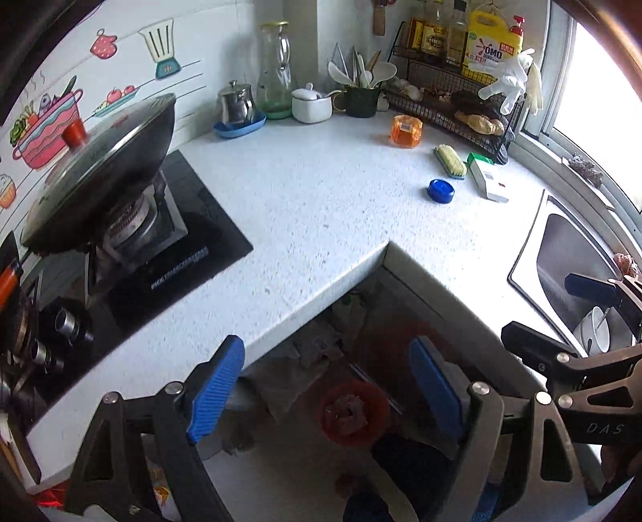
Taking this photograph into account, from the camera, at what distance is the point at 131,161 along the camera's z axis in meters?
0.179

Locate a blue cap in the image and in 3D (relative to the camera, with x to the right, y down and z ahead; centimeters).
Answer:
(440, 191), at (17.3, -11.7, 32.1)

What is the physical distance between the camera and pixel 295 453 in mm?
743

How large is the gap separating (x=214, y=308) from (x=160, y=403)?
0.190 m

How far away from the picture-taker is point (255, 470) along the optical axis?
69.1cm

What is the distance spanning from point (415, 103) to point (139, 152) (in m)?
0.620

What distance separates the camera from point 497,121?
37.3 cm

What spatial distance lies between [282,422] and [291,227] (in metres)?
0.836

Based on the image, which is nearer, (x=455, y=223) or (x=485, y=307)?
(x=485, y=307)

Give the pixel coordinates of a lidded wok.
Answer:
(104, 169)

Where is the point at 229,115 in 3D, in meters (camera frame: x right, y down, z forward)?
(-0.209, -0.341, 0.434)

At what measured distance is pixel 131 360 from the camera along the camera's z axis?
0.200 m

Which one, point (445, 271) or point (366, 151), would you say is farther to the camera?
point (366, 151)

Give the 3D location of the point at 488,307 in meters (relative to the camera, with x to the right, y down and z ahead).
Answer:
(0.189, 0.043, 0.233)

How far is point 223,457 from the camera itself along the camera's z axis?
70.8 cm

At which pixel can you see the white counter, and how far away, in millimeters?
(313, 209), 320 millimeters

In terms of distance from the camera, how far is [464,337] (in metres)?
0.258

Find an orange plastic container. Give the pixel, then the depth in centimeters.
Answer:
[406,131], 39.9 centimeters

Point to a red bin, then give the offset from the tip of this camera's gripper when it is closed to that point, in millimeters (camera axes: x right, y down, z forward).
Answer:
[355, 414], offset (114, 485, 639)

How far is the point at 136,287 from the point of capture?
24.5 centimetres

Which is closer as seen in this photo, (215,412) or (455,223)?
(215,412)

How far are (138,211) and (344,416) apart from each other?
856mm
